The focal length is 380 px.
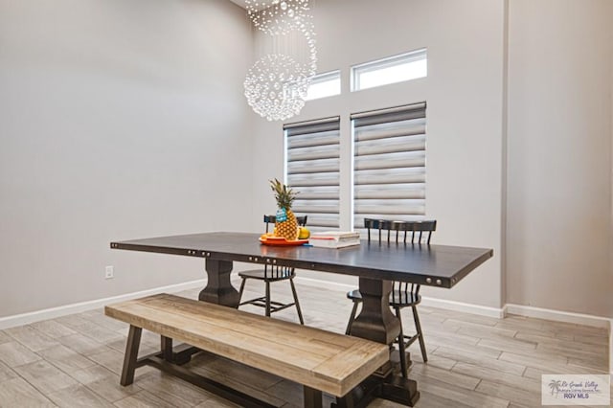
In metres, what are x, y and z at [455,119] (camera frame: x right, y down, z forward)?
(1.43, -0.81, 3.60)

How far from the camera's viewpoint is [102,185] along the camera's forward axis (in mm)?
3678

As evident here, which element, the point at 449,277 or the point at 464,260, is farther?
the point at 464,260

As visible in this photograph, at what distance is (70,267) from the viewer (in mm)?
3477

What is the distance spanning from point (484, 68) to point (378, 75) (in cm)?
114

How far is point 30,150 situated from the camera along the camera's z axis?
3221 mm

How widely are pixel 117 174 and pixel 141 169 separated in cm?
27

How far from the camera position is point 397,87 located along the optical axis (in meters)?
3.94

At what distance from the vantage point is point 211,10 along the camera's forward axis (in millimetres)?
4695

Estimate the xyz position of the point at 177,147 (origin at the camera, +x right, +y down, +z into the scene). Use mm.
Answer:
(-1486, -657, 4336)

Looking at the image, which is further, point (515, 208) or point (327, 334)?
point (515, 208)

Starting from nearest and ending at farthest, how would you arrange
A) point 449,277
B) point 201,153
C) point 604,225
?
1. point 449,277
2. point 604,225
3. point 201,153

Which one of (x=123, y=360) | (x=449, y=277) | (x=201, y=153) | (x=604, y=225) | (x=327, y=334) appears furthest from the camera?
(x=201, y=153)

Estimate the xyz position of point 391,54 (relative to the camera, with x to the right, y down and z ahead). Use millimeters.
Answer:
(898, -1588, 3984)

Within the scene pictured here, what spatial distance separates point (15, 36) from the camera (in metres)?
3.15

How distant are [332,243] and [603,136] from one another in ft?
8.33

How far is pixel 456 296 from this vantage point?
11.9 feet

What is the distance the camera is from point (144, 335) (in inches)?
116

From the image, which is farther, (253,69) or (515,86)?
(253,69)

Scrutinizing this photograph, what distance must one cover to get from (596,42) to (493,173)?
4.25 ft

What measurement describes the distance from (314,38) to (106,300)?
3.73m

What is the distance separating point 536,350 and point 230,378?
6.92 feet

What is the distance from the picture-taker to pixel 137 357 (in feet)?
7.55
